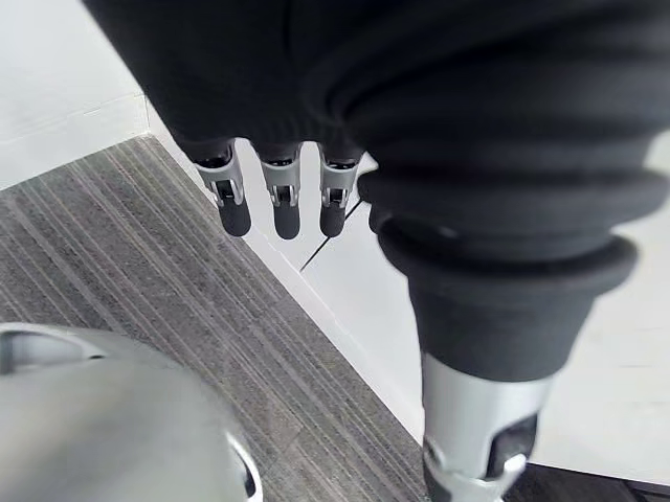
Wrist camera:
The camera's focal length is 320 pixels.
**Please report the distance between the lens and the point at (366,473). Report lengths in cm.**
About 62.3 cm from the camera.

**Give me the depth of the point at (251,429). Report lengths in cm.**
It's about 57.5 cm away.

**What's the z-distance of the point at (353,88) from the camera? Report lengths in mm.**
About 62 mm.

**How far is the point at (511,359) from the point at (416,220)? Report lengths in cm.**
It comes to 3.5 cm.

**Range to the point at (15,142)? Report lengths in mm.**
I'd estimate 460 mm.

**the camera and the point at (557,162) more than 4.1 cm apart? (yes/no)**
yes

